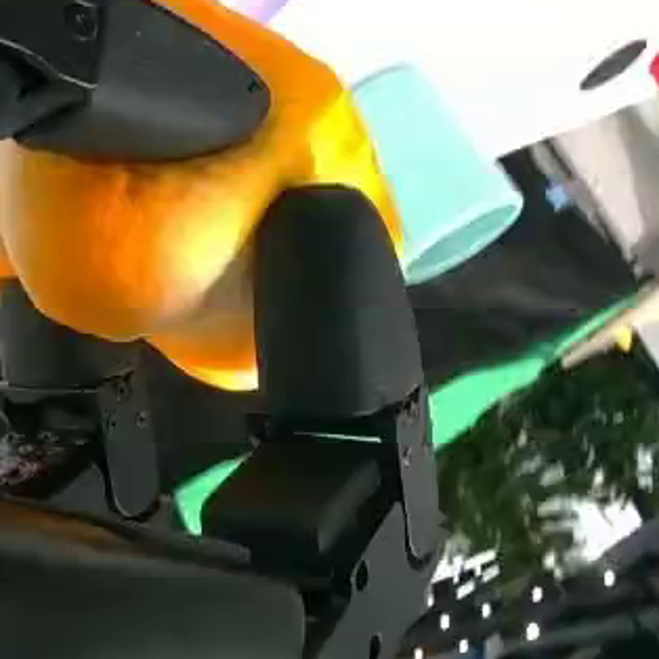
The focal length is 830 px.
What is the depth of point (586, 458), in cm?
392.5
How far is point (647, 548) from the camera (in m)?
4.24
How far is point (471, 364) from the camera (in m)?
1.00
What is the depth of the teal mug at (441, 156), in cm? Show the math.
True span ~ 10.6 cm
Endpoints: (416, 68), (470, 258)
Span in pixels = sqrt((470 - 416)**2 + (258 - 68)**2) = 198 px
Distance from the camera = focal length * true span / span in pixels = 830 * 10.6 / 198 = 44.4 cm
